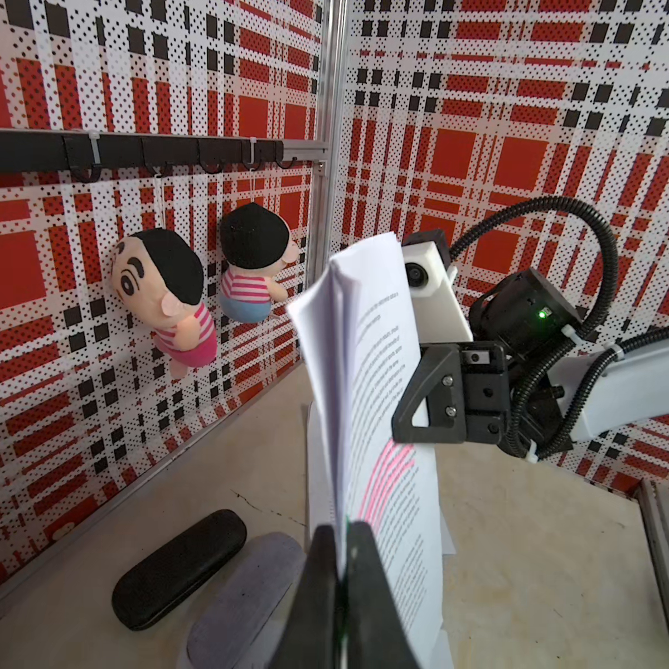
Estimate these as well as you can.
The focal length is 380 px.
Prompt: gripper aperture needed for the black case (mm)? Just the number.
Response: 64

